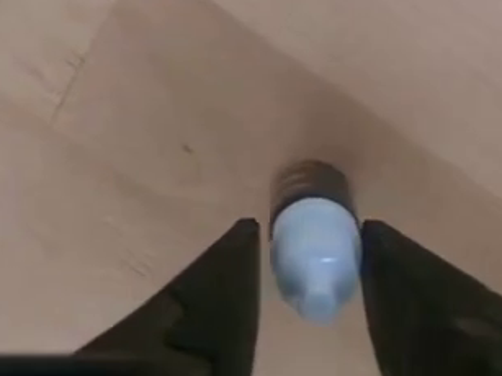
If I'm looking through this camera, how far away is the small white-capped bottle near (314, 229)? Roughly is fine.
10 cm
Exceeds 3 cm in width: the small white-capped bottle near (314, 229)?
No
